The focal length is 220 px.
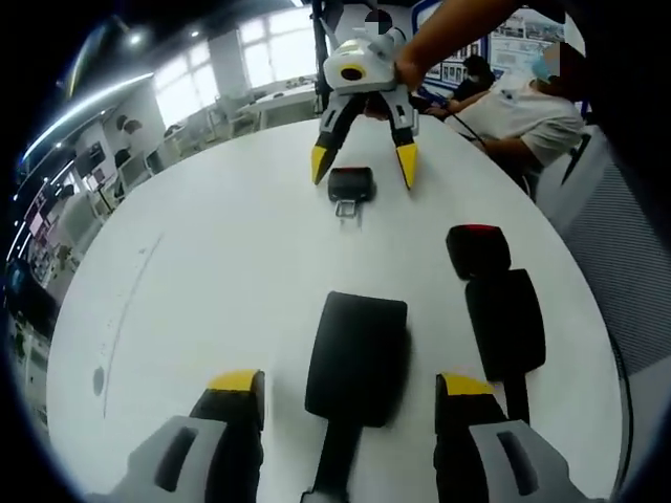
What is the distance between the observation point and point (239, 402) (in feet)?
0.237

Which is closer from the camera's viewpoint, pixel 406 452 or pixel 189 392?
pixel 406 452

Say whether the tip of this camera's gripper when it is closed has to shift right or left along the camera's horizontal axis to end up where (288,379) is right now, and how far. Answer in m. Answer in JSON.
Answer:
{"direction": "left", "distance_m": 0.041}

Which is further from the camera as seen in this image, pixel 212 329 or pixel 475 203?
pixel 475 203

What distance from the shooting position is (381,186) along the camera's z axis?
0.261m

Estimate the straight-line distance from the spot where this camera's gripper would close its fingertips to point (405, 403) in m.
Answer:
0.043

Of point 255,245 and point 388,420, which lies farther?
point 255,245

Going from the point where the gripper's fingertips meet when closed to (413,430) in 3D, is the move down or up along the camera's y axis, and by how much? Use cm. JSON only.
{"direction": "down", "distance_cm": 4.0}

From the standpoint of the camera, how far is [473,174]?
10.81 inches

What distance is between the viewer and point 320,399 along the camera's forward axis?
4.10 inches

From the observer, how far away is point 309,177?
29.2 cm

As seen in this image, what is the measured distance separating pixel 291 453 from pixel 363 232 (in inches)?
7.62

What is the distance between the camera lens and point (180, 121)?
2392 mm

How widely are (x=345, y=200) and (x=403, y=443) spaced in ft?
0.762

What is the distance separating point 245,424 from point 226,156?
552mm

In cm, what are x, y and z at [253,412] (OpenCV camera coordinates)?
(-3.8, 6.0, 7.3)

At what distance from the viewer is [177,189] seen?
368 millimetres

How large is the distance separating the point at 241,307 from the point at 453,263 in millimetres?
183

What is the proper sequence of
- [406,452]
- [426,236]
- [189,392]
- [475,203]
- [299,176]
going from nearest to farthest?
[406,452], [189,392], [426,236], [475,203], [299,176]

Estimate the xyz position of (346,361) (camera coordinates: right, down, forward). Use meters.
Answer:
(0.001, 0.050, 0.112)

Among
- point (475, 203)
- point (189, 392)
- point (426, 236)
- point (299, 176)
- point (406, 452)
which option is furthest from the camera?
point (299, 176)

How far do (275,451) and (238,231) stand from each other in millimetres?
222

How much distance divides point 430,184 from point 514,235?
0.124 m

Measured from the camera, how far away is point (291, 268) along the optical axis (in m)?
0.191

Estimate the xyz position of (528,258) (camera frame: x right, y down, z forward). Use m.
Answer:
(0.192, -0.011, 0.172)

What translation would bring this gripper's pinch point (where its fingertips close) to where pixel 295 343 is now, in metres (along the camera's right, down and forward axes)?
(-0.039, -0.005, 0.033)

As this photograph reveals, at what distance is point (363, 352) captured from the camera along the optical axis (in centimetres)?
11.4
